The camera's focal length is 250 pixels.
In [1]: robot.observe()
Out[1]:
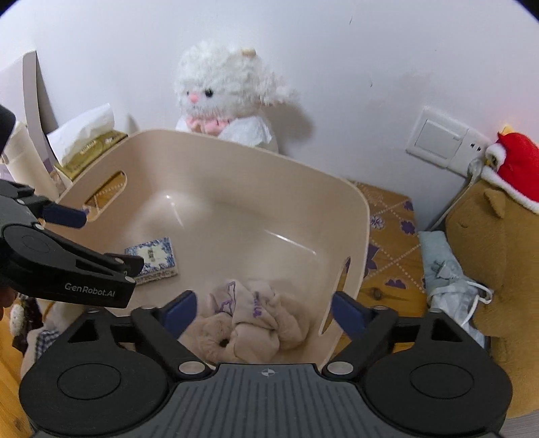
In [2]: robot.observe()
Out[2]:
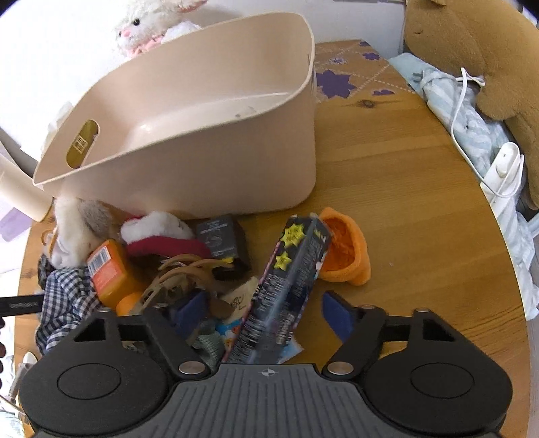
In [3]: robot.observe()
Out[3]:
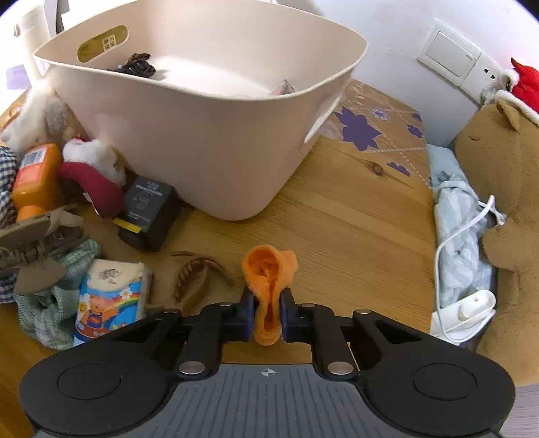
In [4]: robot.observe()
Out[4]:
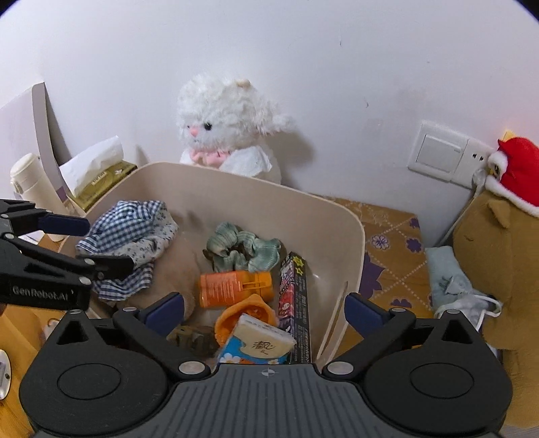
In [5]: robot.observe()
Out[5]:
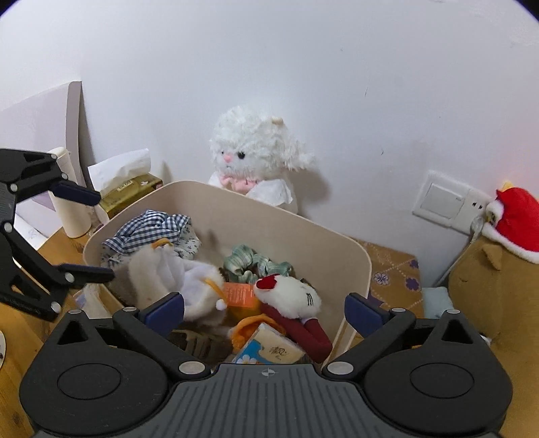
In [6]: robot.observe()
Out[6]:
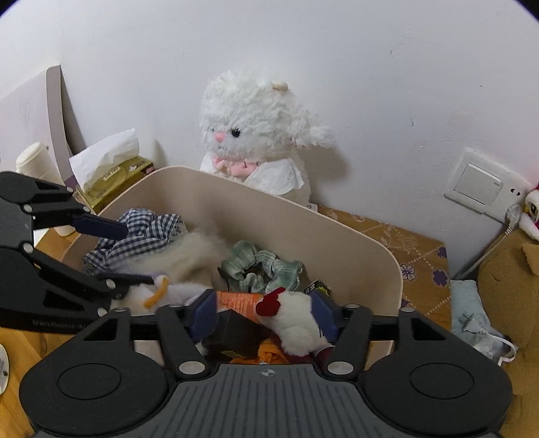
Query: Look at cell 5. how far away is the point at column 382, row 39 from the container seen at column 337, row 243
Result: about 11.9 inches
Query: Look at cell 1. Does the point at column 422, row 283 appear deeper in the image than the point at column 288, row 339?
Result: yes
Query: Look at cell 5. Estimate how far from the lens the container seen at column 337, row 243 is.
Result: about 11.5 inches
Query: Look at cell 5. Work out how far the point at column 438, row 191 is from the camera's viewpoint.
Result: about 13.9 inches
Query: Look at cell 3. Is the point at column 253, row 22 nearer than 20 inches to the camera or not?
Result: yes
